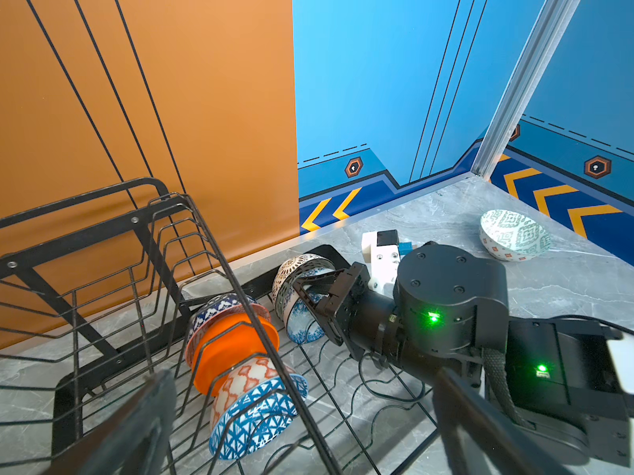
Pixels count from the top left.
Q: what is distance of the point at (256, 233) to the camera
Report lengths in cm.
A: 55.2 cm
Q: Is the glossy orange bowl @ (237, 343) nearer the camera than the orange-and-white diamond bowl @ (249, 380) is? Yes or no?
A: No
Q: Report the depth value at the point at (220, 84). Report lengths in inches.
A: 14.1 in
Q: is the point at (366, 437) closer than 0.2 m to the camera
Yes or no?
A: No
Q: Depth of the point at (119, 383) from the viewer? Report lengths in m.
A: 0.361 m
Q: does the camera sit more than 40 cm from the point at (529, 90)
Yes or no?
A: Yes
